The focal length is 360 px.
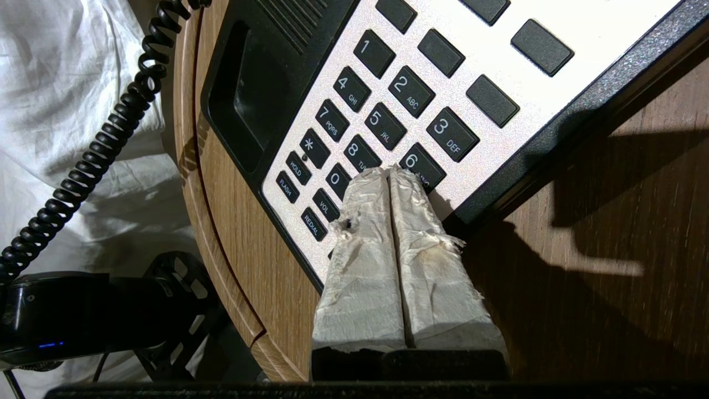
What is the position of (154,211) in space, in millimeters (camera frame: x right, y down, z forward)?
(-277, 14, 490)

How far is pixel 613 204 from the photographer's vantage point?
12.2 cm

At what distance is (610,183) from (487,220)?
48 mm

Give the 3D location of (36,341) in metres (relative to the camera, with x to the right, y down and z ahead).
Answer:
(-0.295, 0.130, 0.327)

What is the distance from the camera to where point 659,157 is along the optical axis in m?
0.113

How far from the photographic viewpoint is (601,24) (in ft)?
0.269

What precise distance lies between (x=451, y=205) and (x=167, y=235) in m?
0.508

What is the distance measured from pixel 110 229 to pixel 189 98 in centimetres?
30.7

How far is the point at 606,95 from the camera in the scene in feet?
0.273

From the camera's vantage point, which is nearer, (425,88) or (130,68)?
(425,88)

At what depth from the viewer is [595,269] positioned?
128mm

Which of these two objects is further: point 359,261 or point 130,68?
point 130,68

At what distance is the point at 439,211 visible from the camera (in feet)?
0.381

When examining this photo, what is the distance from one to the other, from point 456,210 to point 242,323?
18.5 cm

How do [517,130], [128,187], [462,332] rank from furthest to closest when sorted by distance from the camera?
1. [128,187]
2. [517,130]
3. [462,332]

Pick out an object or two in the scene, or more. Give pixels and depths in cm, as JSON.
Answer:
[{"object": "keypad", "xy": [384, 113], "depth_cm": 12.1}]

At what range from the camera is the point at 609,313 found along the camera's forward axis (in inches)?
5.02

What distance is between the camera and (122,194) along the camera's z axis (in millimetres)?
451
